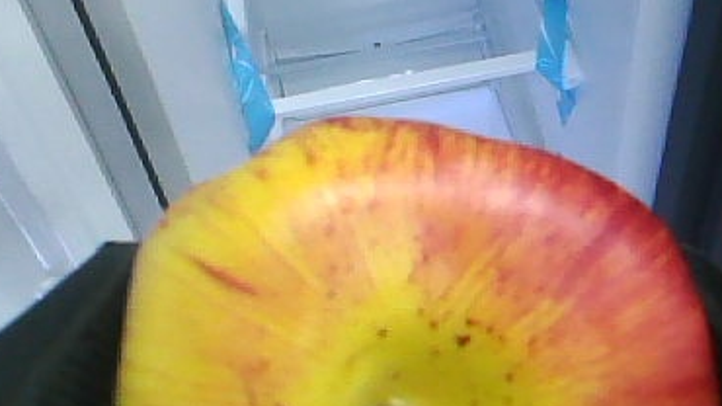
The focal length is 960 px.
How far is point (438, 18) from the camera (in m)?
1.25
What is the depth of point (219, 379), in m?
0.09
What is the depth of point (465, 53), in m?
1.24
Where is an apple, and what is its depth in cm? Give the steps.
Pixel: (418, 344)
Edge pixels: (123, 346), (711, 346)
Size in the image = 711 − 123 = 588 px
Physical size ≈ 5.7 cm
Depth = focal length × physical size / size in the image = 960 × 5.7 / 588 = 9.3 cm
